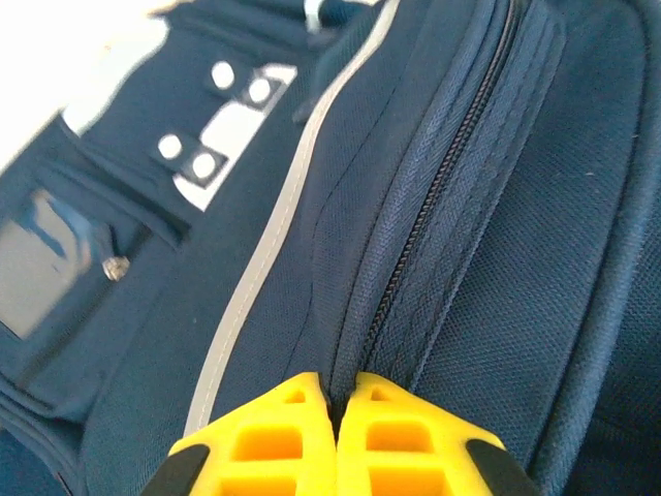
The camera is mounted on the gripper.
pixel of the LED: LED not found
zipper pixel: (434, 196)
